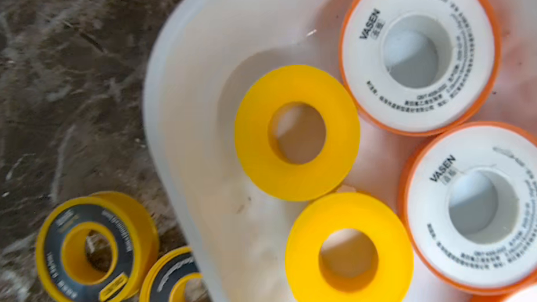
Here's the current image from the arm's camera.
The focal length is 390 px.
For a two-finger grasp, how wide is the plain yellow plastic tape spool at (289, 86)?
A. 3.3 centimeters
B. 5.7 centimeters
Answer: B
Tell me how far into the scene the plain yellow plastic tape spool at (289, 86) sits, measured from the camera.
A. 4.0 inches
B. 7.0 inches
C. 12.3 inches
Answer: B
